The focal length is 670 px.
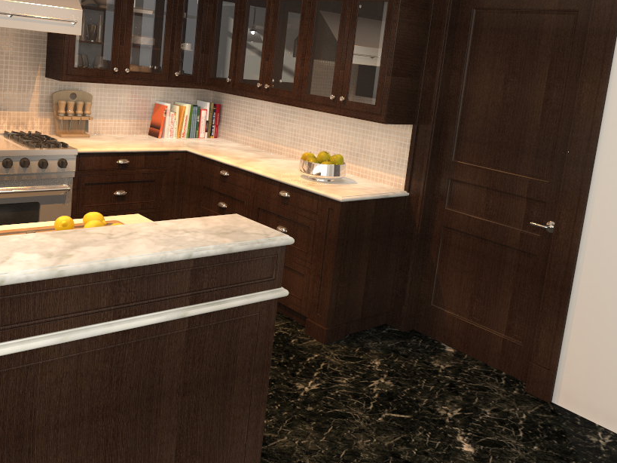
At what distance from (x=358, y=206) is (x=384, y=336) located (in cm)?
89

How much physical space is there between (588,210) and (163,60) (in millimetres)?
3261

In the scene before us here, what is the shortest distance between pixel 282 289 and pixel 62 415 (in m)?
0.79

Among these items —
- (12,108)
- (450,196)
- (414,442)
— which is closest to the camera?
(414,442)

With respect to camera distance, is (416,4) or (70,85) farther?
(70,85)

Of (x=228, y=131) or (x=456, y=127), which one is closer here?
(x=456, y=127)

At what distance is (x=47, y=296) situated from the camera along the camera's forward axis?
5.70 ft

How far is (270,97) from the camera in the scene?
4.77 metres

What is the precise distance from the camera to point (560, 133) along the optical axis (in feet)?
11.8

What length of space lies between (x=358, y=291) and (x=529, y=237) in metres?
1.07

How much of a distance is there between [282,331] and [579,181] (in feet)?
6.36

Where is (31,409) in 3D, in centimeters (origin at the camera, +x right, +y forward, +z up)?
(-73, 180, -47)

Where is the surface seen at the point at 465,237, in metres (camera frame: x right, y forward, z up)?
(0.96, 4.14, -0.03)

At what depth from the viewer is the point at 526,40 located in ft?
12.1

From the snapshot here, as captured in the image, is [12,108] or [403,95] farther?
[12,108]

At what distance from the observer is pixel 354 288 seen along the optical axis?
4199mm

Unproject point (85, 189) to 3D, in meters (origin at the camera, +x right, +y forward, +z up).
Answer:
(-1.56, 4.61, 0.29)

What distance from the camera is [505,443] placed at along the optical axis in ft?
10.8

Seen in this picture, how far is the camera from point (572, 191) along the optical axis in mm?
3509

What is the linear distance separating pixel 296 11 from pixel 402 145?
120 centimetres

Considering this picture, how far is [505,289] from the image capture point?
3985mm

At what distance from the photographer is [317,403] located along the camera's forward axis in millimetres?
3427

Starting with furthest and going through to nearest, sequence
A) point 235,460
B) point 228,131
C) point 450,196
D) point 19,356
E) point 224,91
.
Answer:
1. point 228,131
2. point 224,91
3. point 450,196
4. point 235,460
5. point 19,356
